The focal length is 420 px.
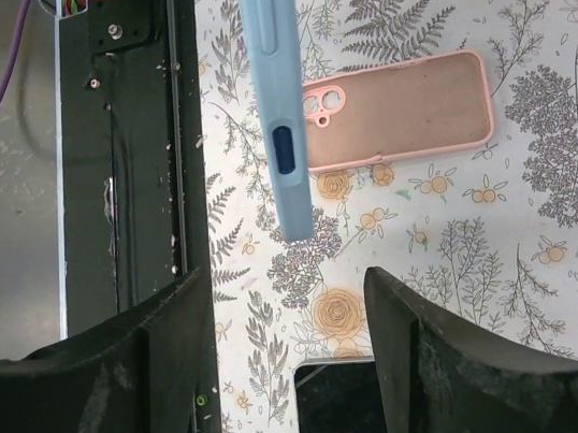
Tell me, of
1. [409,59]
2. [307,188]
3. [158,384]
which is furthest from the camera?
[409,59]

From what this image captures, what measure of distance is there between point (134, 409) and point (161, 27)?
0.403 m

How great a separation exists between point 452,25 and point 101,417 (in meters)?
0.362

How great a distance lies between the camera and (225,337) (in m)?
0.359

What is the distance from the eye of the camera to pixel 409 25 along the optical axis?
1.125ft

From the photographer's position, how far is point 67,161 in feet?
1.372

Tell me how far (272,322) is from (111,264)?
16.5cm

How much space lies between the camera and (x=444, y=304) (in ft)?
1.033

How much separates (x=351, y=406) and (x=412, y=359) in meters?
0.254

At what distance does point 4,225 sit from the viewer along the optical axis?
434 mm

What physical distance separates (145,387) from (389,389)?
6.4 centimetres

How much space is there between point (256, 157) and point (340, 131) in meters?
0.076

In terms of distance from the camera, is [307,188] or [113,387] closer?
[113,387]

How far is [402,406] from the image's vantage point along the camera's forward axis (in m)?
0.100

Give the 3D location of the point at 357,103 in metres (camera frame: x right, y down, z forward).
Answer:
(0.055, -0.092, 0.344)

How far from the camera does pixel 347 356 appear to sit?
33.1cm

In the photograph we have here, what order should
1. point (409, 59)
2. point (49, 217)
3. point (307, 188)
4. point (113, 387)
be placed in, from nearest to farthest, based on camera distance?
point (113, 387) < point (307, 188) < point (409, 59) < point (49, 217)

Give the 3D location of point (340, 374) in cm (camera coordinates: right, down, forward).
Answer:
(3.9, 12.2, 32.1)

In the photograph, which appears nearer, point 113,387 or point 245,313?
point 113,387

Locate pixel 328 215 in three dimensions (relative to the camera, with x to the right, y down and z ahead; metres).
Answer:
(0.032, -0.001, 0.345)

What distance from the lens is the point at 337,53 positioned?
0.357 m

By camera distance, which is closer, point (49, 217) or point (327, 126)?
point (327, 126)

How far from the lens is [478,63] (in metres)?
0.321
